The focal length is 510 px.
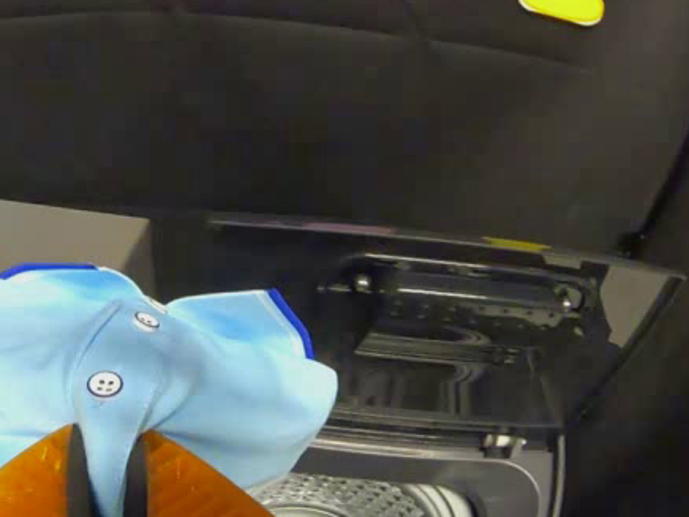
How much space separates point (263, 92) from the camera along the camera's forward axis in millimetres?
712

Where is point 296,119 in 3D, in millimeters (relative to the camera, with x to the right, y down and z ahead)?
(-65, -238, 749)

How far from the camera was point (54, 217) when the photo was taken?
311 millimetres

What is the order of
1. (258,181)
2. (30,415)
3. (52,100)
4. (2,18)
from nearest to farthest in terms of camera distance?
(30,415)
(2,18)
(52,100)
(258,181)

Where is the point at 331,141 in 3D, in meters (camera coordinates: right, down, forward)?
(-0.014, -0.205, 0.784)

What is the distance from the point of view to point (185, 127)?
73.8 centimetres

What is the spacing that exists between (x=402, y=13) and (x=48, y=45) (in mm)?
529

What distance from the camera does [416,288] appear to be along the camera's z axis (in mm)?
378

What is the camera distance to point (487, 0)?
634 millimetres

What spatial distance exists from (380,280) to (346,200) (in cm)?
51.8

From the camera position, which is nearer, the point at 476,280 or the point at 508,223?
the point at 476,280

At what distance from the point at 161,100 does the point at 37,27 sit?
0.767 feet

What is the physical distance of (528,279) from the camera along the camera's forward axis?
39.9 centimetres

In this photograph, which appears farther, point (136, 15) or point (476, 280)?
point (136, 15)

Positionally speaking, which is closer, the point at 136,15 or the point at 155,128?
the point at 136,15

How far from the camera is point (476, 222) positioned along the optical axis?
36.71 inches

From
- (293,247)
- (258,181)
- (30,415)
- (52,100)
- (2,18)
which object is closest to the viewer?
(30,415)

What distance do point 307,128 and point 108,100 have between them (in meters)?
0.32

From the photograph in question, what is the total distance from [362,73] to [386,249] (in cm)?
45.2

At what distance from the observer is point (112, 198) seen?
0.82 m

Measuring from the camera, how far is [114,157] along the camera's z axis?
0.76 meters

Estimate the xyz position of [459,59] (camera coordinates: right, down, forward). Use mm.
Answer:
(200, -318, 700)

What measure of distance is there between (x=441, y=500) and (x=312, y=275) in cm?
35.7
